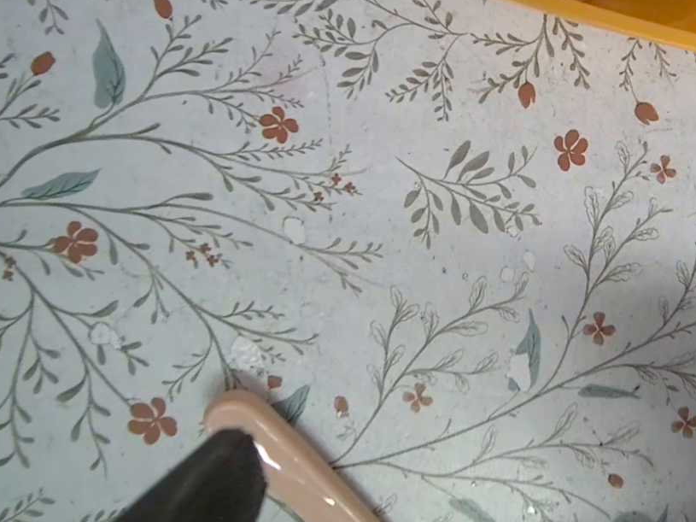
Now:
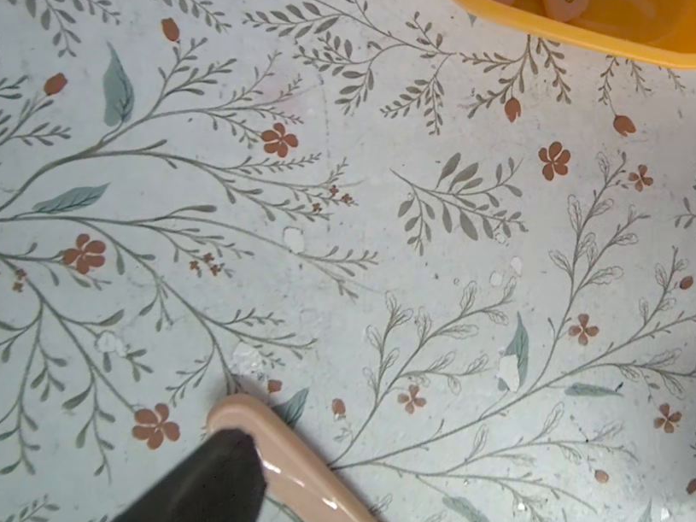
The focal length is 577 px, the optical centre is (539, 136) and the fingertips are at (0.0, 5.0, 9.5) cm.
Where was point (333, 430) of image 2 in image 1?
[335, 429]
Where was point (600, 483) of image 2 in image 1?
[614, 487]
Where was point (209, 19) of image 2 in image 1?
out of view
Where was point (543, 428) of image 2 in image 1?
[555, 430]
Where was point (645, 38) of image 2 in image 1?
[670, 19]
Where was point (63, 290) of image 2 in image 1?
[55, 279]
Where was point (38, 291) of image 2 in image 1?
[29, 280]
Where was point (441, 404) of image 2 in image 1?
[448, 403]
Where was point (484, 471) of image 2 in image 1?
[493, 473]
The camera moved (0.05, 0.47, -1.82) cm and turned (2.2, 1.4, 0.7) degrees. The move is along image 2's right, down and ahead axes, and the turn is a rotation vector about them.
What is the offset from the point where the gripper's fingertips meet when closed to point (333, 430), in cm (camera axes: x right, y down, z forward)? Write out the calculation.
Match in image 1: (335, 429)
Lens distortion: small
With the camera's turn undone = (335, 429) rotated by (-2.2, -1.4, -0.7) degrees = (318, 463)
Parallax in y = 463 - 430 = 33 px
Pixels from centre = 463 - 136 = 327 px
Depth = (focal length * move down - pixels from centre * move ahead) / parallax = (577 * 0.47 - 327 * (-1.82)) / 33 = (271.19 - (-595.14)) / 33 = 866.33 / 33 = 26.3 cm
Right of the camera ≈ -9.3 cm
Down from the camera ≈ 12.6 cm
From the fingertips = (right, down, depth) - fingertips = (-9.3, 12.6, 26.3) - (0.0, 5.0, 9.5) = (-9.3, 7.6, 16.8) cm
If I closed now, would that point be between the fingertips? no
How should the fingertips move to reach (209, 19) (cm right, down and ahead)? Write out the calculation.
Match in image 1: out of view, so can't triangulate
Estimated depth ≈ 25.5 cm
Right of the camera ≈ -14.5 cm
Down from the camera ≈ -4.9 cm
From the fingertips = (right, down, depth) - fingertips = (-14.5, -4.9, 25.5) - (0.0, 5.0, 9.5) = (-14.5, -9.9, 16.0) cm
If I closed now, would that point be between the fingertips? no
